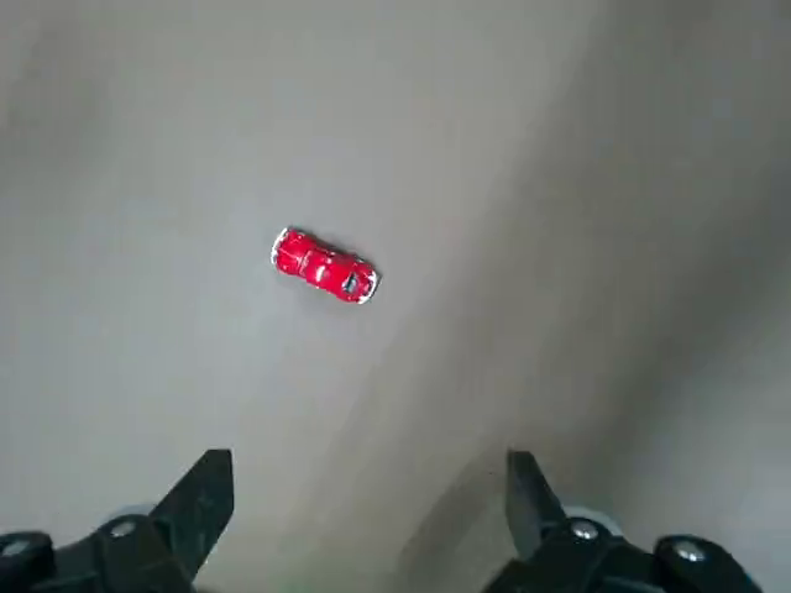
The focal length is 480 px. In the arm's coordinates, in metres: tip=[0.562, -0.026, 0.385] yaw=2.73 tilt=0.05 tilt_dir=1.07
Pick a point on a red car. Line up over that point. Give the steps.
Red car: at (336, 272)
Going straight down, the gripper lands at: (397, 288)
Gap right in the image ≈ -0.062 m
Gap up in the image ≈ 0.022 m
Image right, in the arm's axes = (cos(yaw), sin(yaw)) = (cos(2.73), sin(2.73)) = (-0.916, 0.400)
Image up, in the arm's axes = (-sin(yaw), cos(yaw)) = (-0.400, -0.916)
Move = gap right · image right + gap up · image up = -0.062 · (-0.916, 0.400) + 0.022 · (-0.400, -0.916) = (0.048, -0.045) m
New position = tip + move = (0.562, -0.026) + (0.048, -0.045) = (0.610, -0.071) m
Distance to move = √(0.048² + (-0.045)²) = 0.066 m
Lined up already (within 0.02 m)? 0.066 ≥ 0.02, so no
